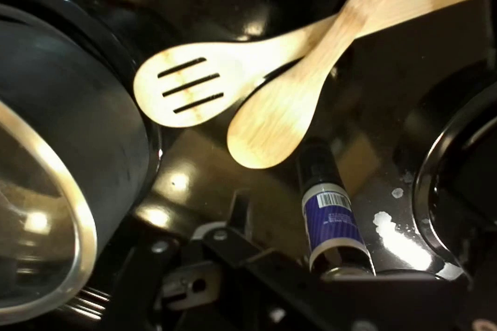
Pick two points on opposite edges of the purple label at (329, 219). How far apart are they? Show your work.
Actual span: about 4.0 cm
Opposite edges: (306, 224), (353, 216)
Span in pixels = sqrt((353 - 306)^2 + (224 - 216)^2) = 48 px
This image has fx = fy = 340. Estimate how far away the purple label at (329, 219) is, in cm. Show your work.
Depth = focal length * actual span / span in pixels = 340 * 4.0 / 48 = 28.3 cm
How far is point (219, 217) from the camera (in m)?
0.339
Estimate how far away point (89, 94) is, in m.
0.212
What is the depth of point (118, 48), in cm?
26.0
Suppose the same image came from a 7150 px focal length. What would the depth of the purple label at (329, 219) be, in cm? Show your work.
Depth = focal length * actual span / span in pixels = 7150 * 4.0 / 48 = 595.8 cm
